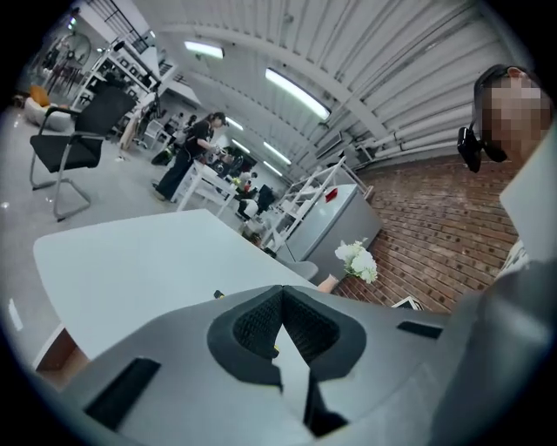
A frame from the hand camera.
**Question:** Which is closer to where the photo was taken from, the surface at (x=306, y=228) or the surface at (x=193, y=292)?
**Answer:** The surface at (x=193, y=292), it seems.

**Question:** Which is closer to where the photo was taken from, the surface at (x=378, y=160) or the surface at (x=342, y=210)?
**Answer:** The surface at (x=342, y=210), it seems.

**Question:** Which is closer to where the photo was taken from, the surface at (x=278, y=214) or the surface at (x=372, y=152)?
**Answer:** The surface at (x=372, y=152), it seems.

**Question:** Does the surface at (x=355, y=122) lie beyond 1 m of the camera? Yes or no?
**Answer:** yes

